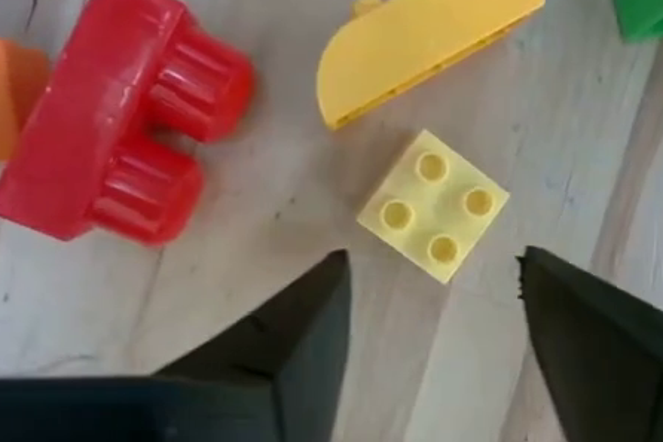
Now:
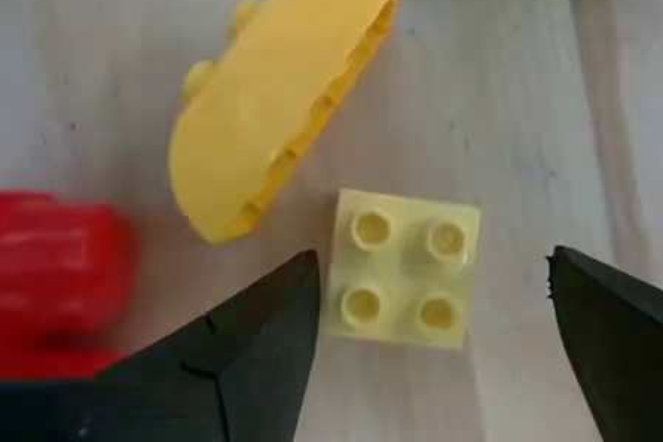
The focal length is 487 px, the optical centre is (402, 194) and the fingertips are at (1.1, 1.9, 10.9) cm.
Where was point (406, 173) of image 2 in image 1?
[470, 142]
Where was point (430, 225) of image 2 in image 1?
[471, 186]
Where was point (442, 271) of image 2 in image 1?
[462, 222]
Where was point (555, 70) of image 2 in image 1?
[610, 125]
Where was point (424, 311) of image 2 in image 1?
[435, 243]
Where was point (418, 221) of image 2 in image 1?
[465, 179]
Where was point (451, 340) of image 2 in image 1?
[441, 273]
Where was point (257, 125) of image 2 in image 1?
[393, 58]
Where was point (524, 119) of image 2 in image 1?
[570, 149]
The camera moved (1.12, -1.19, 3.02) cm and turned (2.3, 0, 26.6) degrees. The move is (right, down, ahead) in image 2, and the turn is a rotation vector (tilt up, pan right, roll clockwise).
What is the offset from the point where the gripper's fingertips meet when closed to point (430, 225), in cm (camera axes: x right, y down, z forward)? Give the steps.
Same point in image 1: (471, 186)
Lens distortion: small
Corrected for the turn = (471, 186) rotated by (-2.3, 0, -26.6) degrees = (465, 175)
Shift in y = 175 − 225 = -50 px
Pixels from centre = 175 − 194 = -19 px
Depth = (focal length × move down − pixels from centre × move ahead) / shift = (487 × (-1.19) − (-19) × 3.02) / (-50) = (-579.53 − (-57.38)) / (-50) = -522.15 / (-50) = 10.4 cm
Right of the camera = (x − centre x) × depth / focal length = (430 − 402) × 10.4 / 487 = 0.6 cm
Down from the camera = (y − centre y) × depth / focal length = (225 − 194) × 10.4 / 487 = 0.7 cm
Offset = (right, down, depth) − fingertips = (0.6, 0.7, 10.4) − (1.1, 1.9, 10.9) = (-0.5, -1.2, -0.5) cm
Between the fingers? maybe
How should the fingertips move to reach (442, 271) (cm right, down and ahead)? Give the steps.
Same point in image 1: (462, 222)
Lens distortion: small
Corrected for the turn = (462, 222) rotated by (-2.3, 0, -26.6) degrees = (473, 211)
Shift in y = 211 − 271 = -60 px
Pixels from centre = 211 − 194 = 17 px
Depth = (focal length × move down − pixels from centre × move ahead) / shift = (487 × (-1.19) − 17 × 3.02) / (-60) = (-579.53 − 51.34) / (-60) = -630.87 / (-60) = 10.5 cm
Right of the camera = (x − centre x) × depth / focal length = (442 − 402) × 10.5 / 487 = 0.9 cm
Down from the camera = (y − centre y) × depth / focal length = (271 − 194) × 10.5 / 487 = 1.7 cm
Offset = (right, down, depth) − fingertips = (0.9, 1.7, 10.5) − (1.1, 1.9, 10.9) = (-0.2, -0.2, -0.4) cm
Between the fingers? yes
